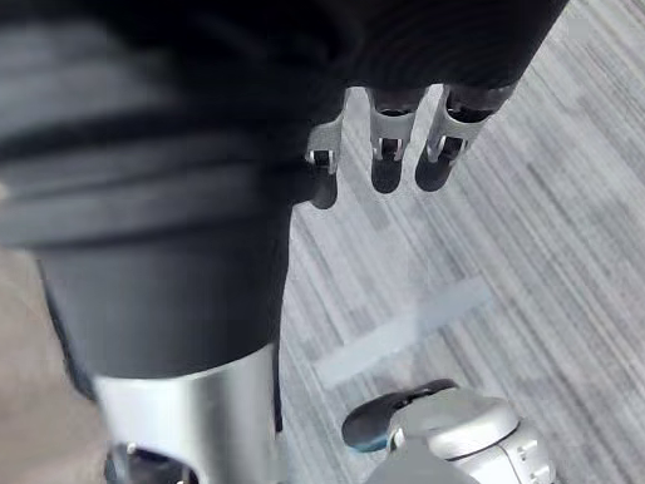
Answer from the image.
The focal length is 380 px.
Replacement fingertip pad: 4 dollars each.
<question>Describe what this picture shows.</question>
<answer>A close view of a black and silver robotic hand with jointed fingers above a grey streaked surface, with another white and black mechanical part near the bottom.</answer>
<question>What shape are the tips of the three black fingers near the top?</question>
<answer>Rounded</answer>
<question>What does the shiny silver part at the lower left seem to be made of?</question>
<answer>It seems to be made of smooth metal.</answer>
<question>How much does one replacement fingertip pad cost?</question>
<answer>4 dollars</answer>
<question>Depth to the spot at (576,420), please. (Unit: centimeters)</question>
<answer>Estimated at 50.3 centimetres.</answer>
